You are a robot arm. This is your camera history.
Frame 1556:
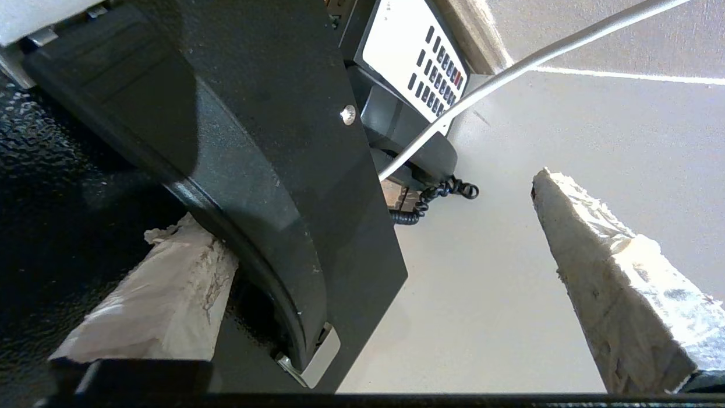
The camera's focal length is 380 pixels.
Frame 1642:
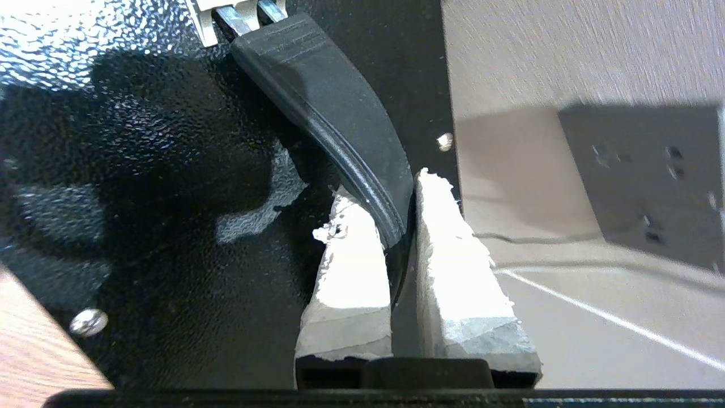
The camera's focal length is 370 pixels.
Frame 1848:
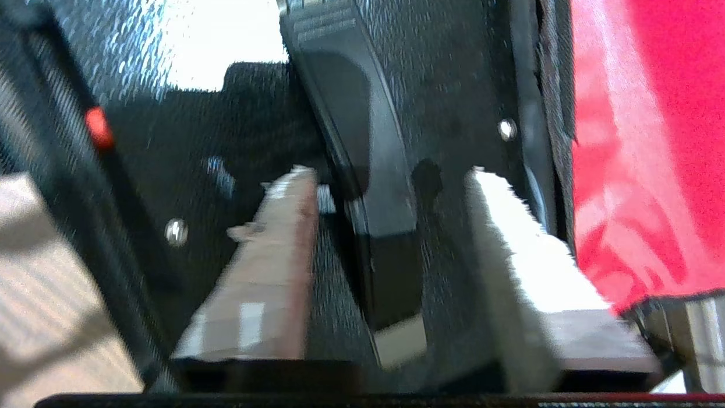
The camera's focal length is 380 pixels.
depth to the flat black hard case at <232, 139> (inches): 6
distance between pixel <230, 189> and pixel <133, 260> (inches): 2
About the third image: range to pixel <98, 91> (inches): 6
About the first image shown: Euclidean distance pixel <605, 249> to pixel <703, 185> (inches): 13
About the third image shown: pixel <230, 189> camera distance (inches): 6
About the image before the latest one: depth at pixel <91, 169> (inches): 4
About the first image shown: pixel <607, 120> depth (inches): 15
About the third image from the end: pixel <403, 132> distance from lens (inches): 12
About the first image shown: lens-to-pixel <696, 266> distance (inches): 12
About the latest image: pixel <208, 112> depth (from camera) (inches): 6
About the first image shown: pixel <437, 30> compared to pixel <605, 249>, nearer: pixel <605, 249>
